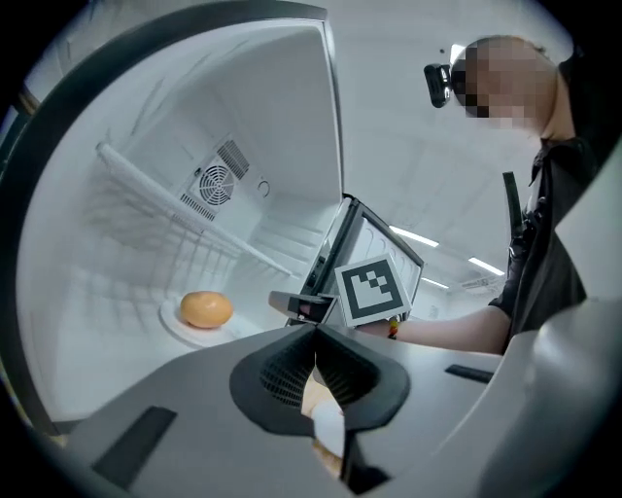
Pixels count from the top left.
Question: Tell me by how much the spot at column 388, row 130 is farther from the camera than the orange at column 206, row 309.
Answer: roughly 171.2 cm

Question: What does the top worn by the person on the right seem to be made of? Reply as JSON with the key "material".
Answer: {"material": "fabric"}

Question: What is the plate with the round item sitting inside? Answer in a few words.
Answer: An open fridge

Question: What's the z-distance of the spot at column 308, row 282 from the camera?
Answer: roughly 34.9 cm

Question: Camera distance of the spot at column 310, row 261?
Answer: roughly 35.5 cm

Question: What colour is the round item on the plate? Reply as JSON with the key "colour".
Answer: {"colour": "orange-brown"}

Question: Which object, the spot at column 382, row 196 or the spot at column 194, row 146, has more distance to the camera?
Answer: the spot at column 382, row 196

